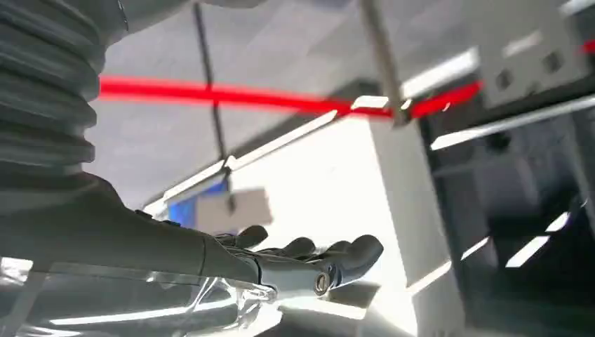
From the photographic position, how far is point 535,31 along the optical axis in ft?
2.499

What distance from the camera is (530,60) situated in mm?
759

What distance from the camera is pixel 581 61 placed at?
69.9 cm

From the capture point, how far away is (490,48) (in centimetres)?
82.2

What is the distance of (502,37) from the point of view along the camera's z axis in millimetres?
805

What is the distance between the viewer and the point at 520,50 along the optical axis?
775 mm

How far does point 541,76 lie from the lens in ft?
2.431
